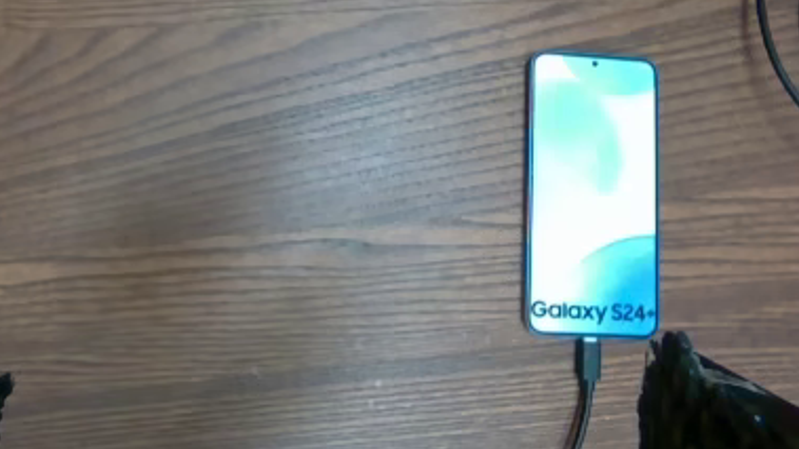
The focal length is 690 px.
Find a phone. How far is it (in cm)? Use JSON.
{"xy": [591, 277], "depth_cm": 37.7}
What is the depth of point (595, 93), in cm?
39.0
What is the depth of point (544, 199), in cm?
38.1
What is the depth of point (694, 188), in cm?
39.7
